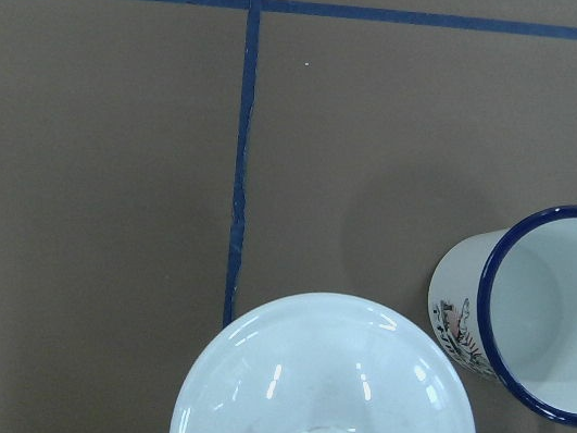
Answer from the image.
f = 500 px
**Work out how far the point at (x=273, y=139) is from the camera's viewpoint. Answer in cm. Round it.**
36 cm

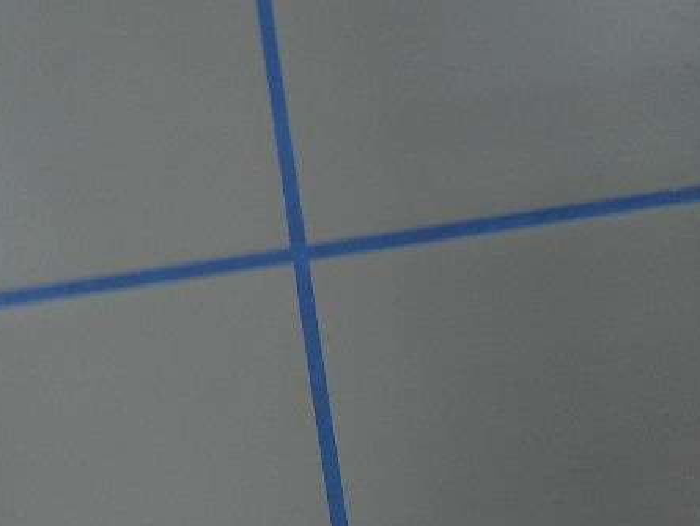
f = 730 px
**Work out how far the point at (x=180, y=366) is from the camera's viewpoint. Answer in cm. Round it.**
44 cm

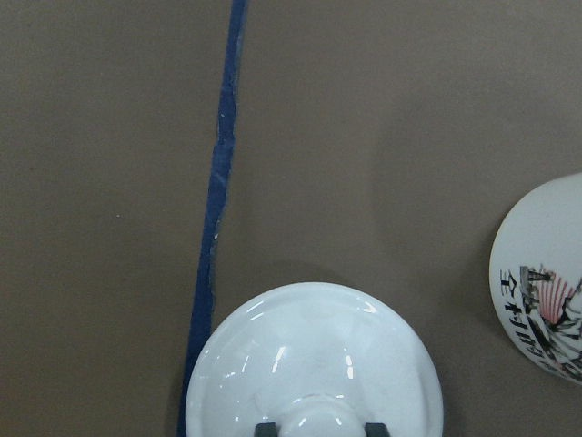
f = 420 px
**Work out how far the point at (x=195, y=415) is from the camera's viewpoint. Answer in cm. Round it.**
18 cm

